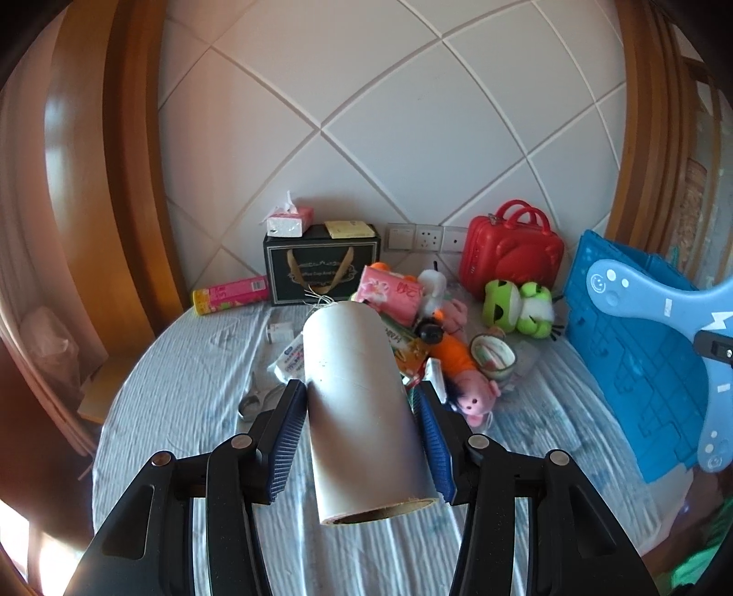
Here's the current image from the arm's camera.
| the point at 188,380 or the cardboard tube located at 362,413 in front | The cardboard tube located at 362,413 |
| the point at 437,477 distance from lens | 0.078m |
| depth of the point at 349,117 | 0.582m |
